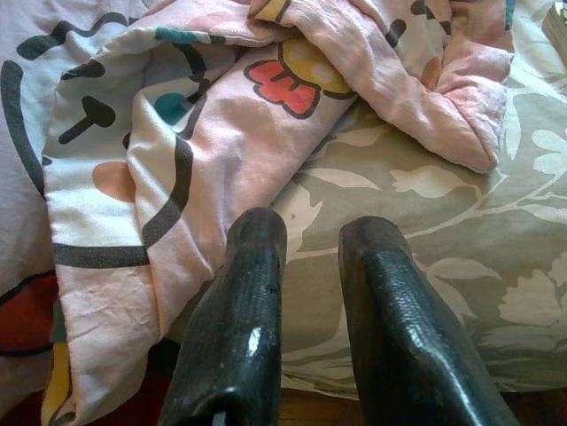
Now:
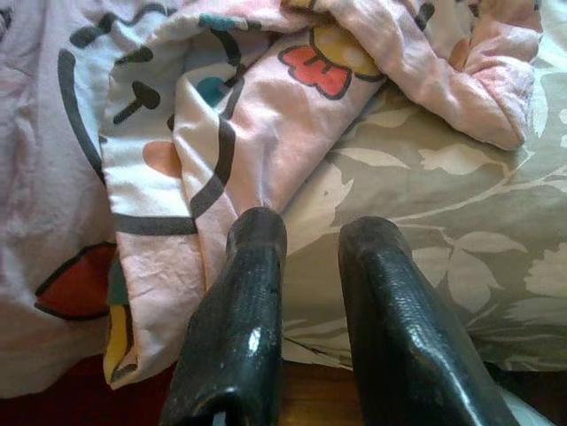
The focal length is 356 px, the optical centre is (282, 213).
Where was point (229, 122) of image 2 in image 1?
[187, 141]
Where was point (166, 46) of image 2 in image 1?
[120, 60]
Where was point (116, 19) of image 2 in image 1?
[71, 28]
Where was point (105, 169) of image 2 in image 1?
[48, 194]
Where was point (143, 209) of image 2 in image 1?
[89, 238]
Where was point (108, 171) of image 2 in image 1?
[51, 196]
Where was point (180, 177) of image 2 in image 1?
[133, 201]
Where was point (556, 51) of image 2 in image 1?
[528, 71]
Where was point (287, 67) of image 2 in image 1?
[253, 84]
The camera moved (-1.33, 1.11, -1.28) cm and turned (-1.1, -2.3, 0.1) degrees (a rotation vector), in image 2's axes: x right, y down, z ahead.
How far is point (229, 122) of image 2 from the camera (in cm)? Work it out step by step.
Same point in image 1: (187, 141)
Lens distortion: small
Corrected for the turn = (187, 141) rotated by (1.1, 2.3, -0.1) degrees = (202, 135)
Shift in x = 202 − 229 = -27 px
Pixels from centre = 202 − 282 = -80 px
Depth = (focal length × move right − pixels from centre × move ahead) / shift = (356 × (-1.33) − (-80) × (-1.28)) / (-27) = (-473.48 − 102.4) / (-27) = -575.88 / (-27) = 21.3 cm
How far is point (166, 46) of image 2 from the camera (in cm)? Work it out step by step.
Same point in image 1: (120, 60)
Lens distortion: small
Corrected for the turn = (120, 60) rotated by (1.1, 2.3, -0.1) degrees = (135, 55)
Shift in x = 135 − 166 = -31 px
Pixels from centre = 135 − 282 = -147 px
Depth = (focal length × move right − pixels from centre × move ahead) / shift = (356 × (-1.33) − (-147) × (-1.28)) / (-31) = (-473.48 − 188.16) / (-31) = -661.64 / (-31) = 21.3 cm
